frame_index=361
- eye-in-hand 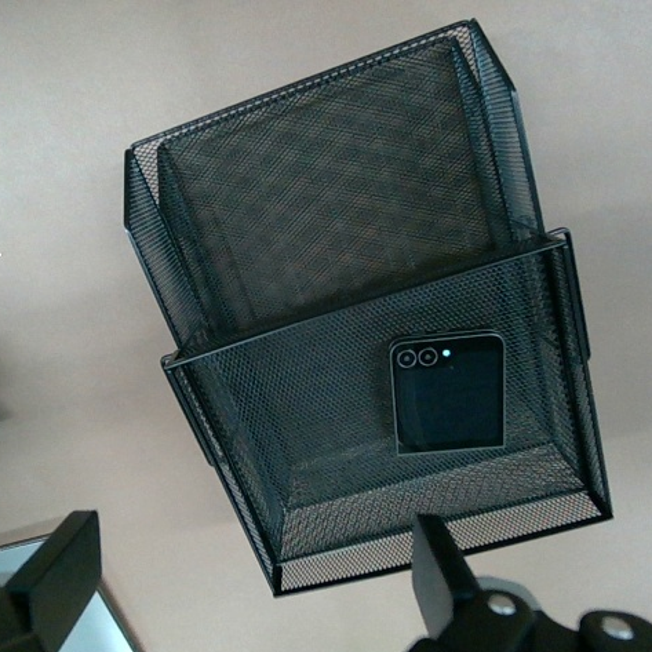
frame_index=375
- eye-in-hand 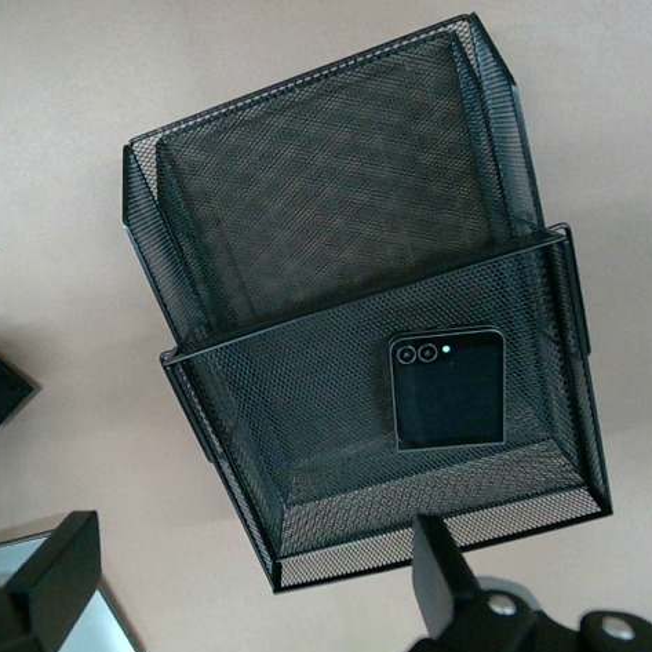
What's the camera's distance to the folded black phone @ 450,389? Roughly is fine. Maybe 34 cm.
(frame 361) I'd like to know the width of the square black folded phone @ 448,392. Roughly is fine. I'd say 7 cm.
